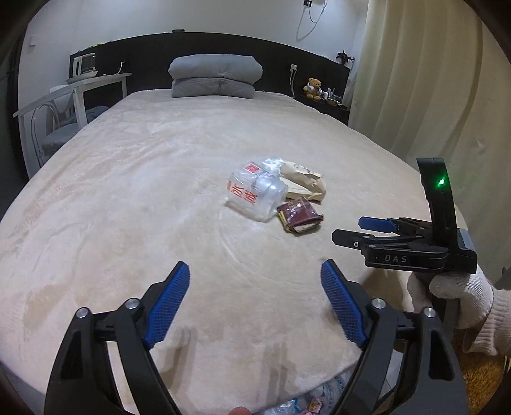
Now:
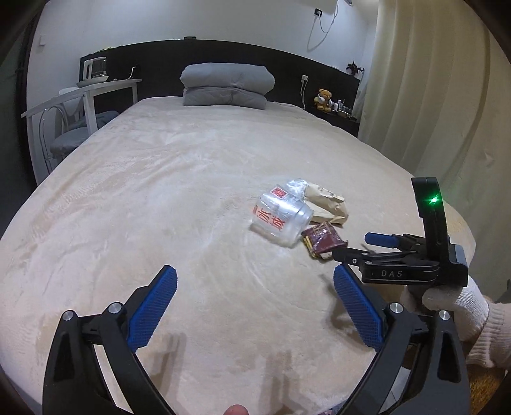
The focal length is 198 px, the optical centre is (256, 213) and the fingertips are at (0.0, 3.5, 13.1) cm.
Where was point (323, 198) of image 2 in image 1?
[299, 175]
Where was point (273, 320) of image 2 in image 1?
[243, 290]
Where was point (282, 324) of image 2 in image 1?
[253, 295]
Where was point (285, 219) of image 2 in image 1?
[257, 193]
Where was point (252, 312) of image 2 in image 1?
[221, 281]
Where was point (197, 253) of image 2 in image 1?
[172, 228]
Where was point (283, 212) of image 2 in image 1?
[255, 186]
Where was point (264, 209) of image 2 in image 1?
[237, 184]
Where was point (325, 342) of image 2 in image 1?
[298, 316]
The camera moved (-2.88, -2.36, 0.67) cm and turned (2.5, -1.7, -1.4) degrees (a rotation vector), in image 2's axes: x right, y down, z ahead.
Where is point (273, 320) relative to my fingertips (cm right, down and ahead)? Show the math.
In image 1: (243, 290)
Lens distortion: too large to triangulate
Depth by eye ≈ 18.8 cm
Right of the camera ≈ 1.8 cm
Down from the camera ≈ 11.4 cm
From the fingertips = (right, down, depth) − fingertips = (1.8, 11.4, 18.8) − (0.0, 3.5, 13.1) = (1.8, 7.9, 5.7) cm
Is that point where the fingertips would close? no
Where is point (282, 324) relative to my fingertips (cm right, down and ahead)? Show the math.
In image 1: (253, 295)
Lens distortion: too large to triangulate
Depth by eye ≈ 18.6 cm
Right of the camera ≈ 2.8 cm
Down from the camera ≈ 11.9 cm
From the fingertips = (right, down, depth) − fingertips = (2.8, 11.9, 18.6) − (0.0, 3.5, 13.1) = (2.8, 8.4, 5.5) cm
Is that point where the fingertips would close? no
